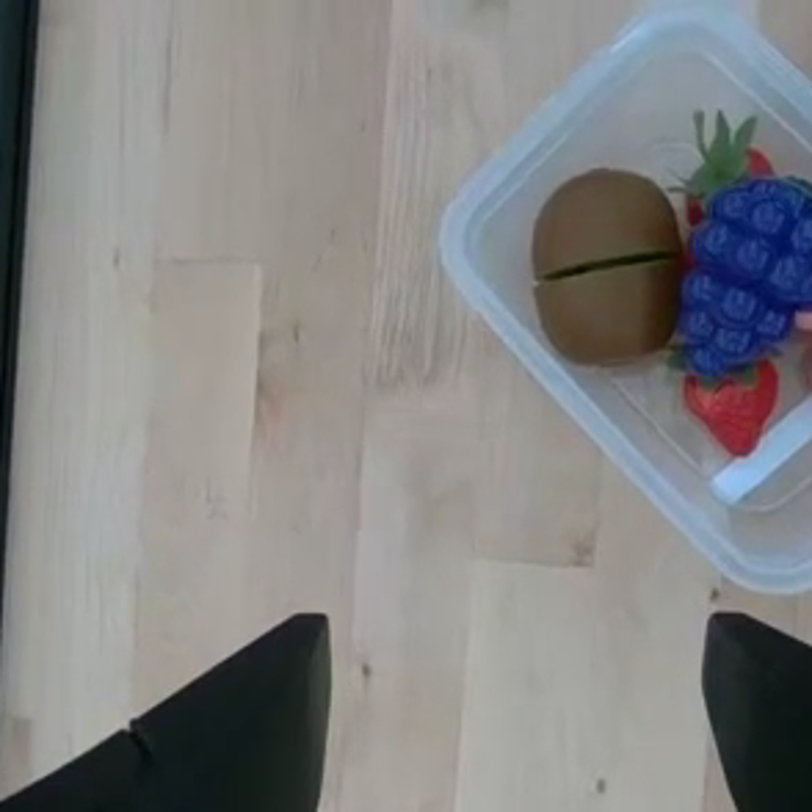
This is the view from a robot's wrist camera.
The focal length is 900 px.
**To push the brown kiwi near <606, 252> off the nearer of the photo's left and right edges, which side of it do I poke, right or left?**
Left.

**Exchanging the brown kiwi with the strawberry near <733, 401>, does the strawberry near <733, 401> travel toward the image's right or left side?**
Left.

**Suppose the image is a map with north at the top. Is the brown kiwi north of the strawberry near <733, 401>?**
Yes.

**In a y-up frame laid over the photo, is the y component of the offset vector from the strawberry near <733, 401> toward the brown kiwi positive or negative?**
Positive.

**A mislabeled point sits on the brown oval fruit near <606, 307> although it was supposed to mark the strawberry near <733, 401>. Is the mistake an offset to the right or left?**
Left.

**If the robot shifts sideways to the camera's left, does it go away from or toward the brown oval fruit near <606, 307>?**
Away from.

